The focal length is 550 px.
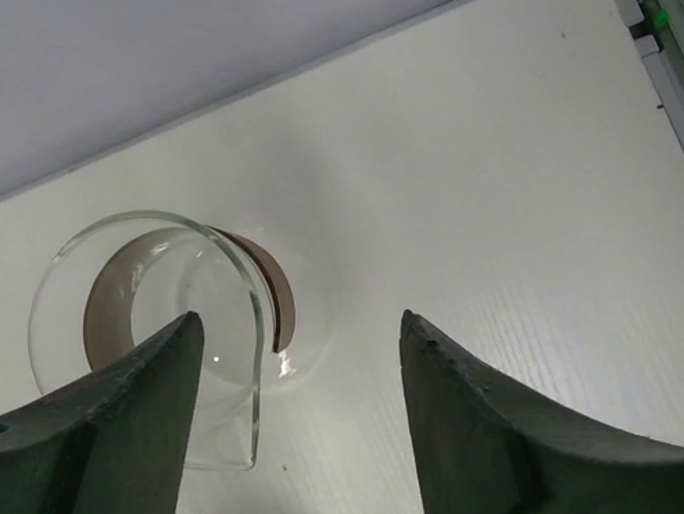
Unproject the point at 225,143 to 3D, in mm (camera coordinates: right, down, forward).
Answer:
(-62, -60, 285)

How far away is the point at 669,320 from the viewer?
0.264 meters

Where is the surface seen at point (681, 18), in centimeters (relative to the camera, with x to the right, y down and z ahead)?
(17.1, -12.0, 27.7)

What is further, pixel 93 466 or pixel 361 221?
pixel 361 221

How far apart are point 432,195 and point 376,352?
3.28 inches

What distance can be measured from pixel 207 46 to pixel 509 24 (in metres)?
0.151

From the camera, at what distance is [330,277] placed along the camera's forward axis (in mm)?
278

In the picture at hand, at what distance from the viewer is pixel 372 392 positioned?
0.274m

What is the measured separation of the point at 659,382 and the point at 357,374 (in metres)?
0.143

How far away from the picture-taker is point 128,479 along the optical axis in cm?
8.5

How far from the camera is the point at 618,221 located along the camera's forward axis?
26.7 centimetres

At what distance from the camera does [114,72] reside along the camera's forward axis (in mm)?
223

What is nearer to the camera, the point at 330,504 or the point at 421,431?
the point at 421,431

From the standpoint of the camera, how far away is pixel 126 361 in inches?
4.09

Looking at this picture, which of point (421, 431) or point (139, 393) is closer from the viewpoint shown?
point (139, 393)

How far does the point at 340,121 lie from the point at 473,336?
12.8cm

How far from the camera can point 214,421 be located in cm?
28.0
